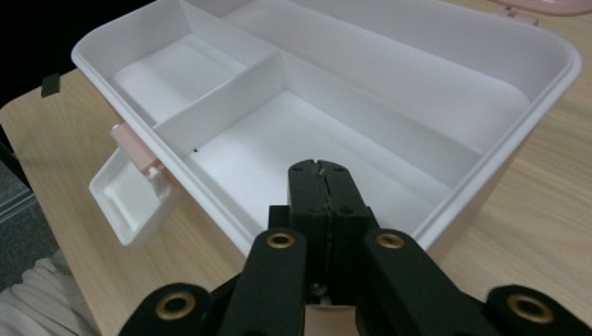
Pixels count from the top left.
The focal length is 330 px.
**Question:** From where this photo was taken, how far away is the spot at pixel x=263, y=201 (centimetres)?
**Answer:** 12.9

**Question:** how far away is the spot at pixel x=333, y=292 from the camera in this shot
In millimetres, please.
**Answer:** 75

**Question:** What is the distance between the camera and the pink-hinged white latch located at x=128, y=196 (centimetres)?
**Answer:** 14.4

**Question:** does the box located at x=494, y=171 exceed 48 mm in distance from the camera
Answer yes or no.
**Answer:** yes

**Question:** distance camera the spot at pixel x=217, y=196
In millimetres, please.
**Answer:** 138

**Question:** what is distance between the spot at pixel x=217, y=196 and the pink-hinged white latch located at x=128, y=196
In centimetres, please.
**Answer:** 4.2

